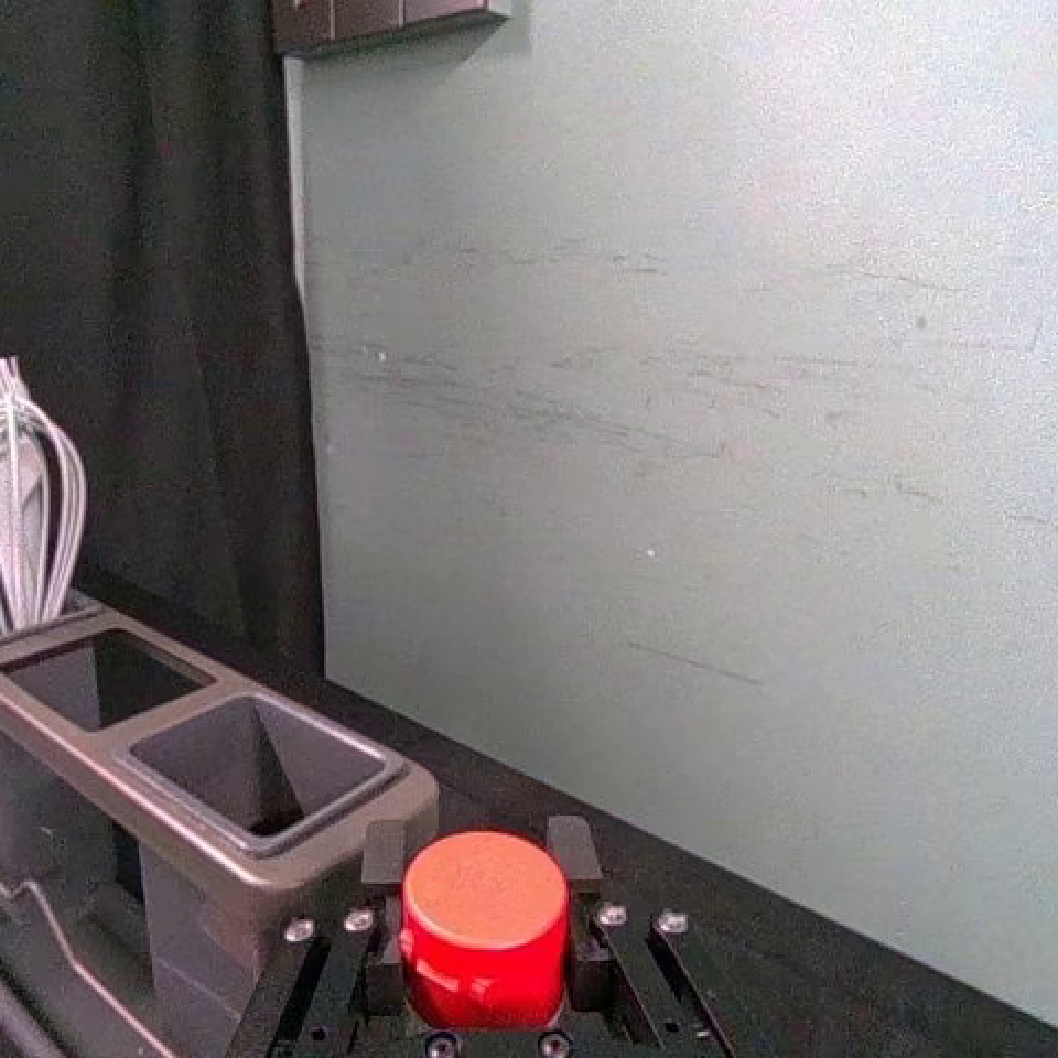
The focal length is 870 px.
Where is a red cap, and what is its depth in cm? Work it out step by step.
Location: (486, 893)
Opposite edges: (404, 929), (565, 929)
Size in pixels = 565 - 404 = 161 px
Physical size: about 2.5 cm
Depth = focal length * physical size / size in pixels = 870 * 2.5 / 161 = 13.5 cm
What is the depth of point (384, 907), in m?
0.143
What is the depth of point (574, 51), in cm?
68.5
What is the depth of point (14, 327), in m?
0.835
